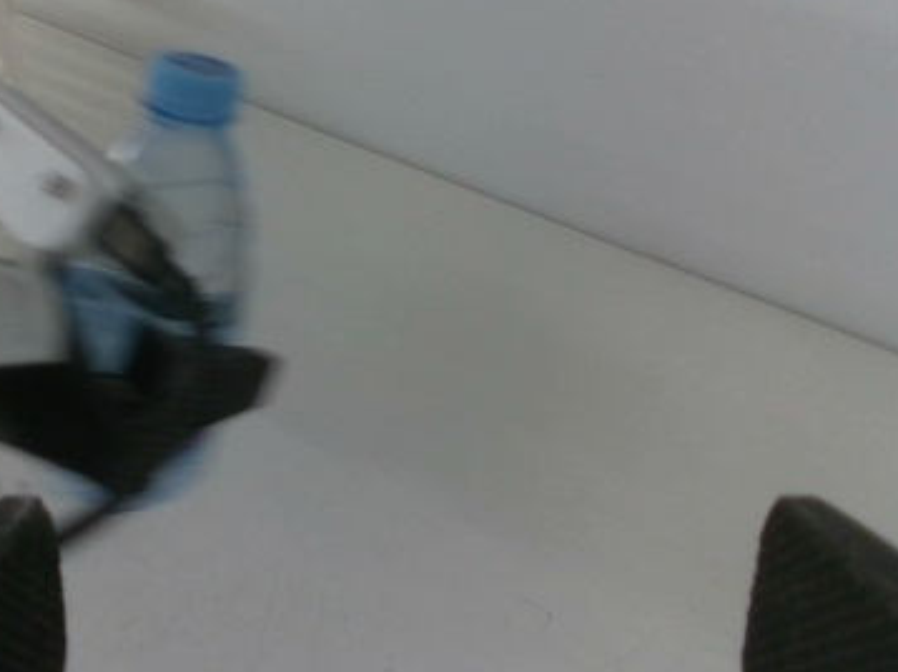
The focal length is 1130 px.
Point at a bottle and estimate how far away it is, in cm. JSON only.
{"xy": [179, 154], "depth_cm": 35.8}
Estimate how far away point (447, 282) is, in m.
0.62
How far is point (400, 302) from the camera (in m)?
0.61
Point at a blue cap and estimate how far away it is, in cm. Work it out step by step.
Location: (196, 84)
Opposite edges: (149, 81), (238, 95)
Size in pixels = √((238 - 149)² + (95 - 81)²) = 90 px
Actual size ≈ 2.7 cm
Distance from the camera = focal length · actual size / size in pixels = 1130 · 2.7 / 90 = 33.9 cm
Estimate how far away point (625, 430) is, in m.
0.55
